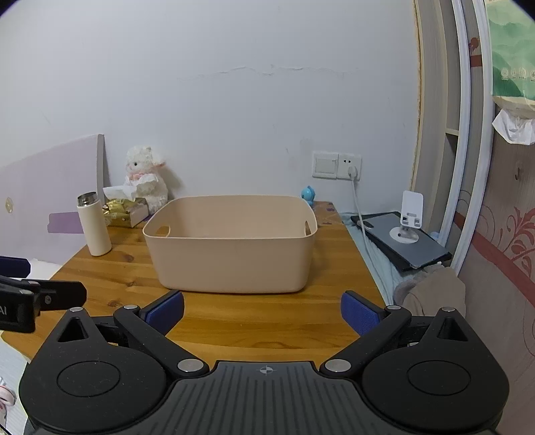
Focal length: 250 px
Prompt: in the photo, does the white plush lamb near [144, 176] have to go down or up to get to the beige plastic bin near [231, 261]?
Response: down

Prompt: From the camera's view, to reach the beige plastic bin near [231, 261], which way must the gold tissue box near [124, 210] travel horizontally?
Response: right

Prompt: The beige plastic bin near [231, 261] is the goal; which way does the gold tissue box near [124, 210] move relative to the camera: farther or closer?
Response: closer

Prompt: In terms of distance from the camera, is the beige plastic bin near [231, 261] closer or farther than the white plush lamb near [144, 176]?
Response: closer

Prompt: The dark tablet near [419, 253] stays put; if you carried the beige plastic bin near [231, 261] there, would you move it right or left across the image?
Response: right

Prompt: With the gripper camera view in mind, would the beige plastic bin near [231, 261] be narrower than 50 cm?
Response: Yes

Prompt: The dark tablet near [419, 253] doesn't move. Which direction in the frame, up or down, does the white plush lamb near [144, 176] have to travel to reach it?
Response: down

